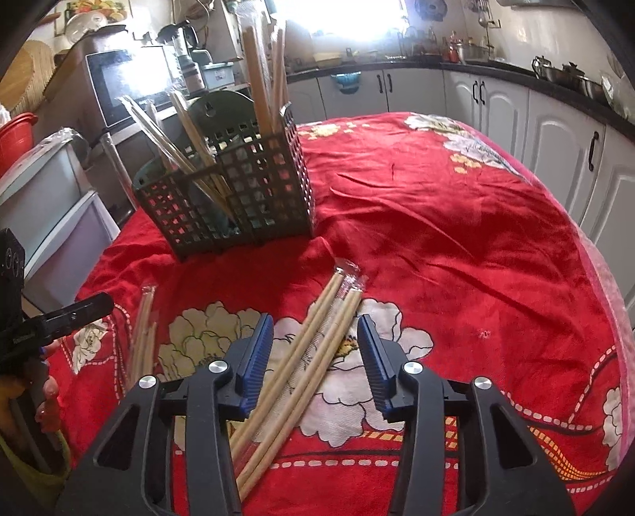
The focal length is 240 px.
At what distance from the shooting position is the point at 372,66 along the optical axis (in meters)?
1.097

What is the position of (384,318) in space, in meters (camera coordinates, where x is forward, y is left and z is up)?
(0.158, -0.047, -0.039)

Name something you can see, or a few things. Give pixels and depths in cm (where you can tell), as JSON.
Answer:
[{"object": "microwave", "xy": [131, 83]}, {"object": "worktop", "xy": [457, 222], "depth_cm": 19.1}, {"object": "caddy", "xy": [238, 198], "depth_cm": 21.3}]

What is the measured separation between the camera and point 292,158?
0.183 meters

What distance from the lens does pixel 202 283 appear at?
0.222 metres

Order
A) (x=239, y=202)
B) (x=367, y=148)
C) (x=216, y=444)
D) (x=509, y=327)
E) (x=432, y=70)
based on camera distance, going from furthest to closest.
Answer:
(x=432, y=70) → (x=367, y=148) → (x=239, y=202) → (x=509, y=327) → (x=216, y=444)

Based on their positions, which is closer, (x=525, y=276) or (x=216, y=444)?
(x=216, y=444)

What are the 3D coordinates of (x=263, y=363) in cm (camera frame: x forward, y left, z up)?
(9.3, 2.1, -4.2)

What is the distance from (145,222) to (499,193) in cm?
56.3

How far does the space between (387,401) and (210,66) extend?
4.675 ft

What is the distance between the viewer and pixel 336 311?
0.560 ft

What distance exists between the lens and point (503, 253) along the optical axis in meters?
0.165

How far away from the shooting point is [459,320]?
14.1cm

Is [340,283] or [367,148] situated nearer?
[340,283]

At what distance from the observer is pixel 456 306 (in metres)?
0.148

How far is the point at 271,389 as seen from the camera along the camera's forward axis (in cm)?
13.9

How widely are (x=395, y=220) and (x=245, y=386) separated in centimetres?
18.0

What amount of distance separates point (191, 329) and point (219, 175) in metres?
0.136
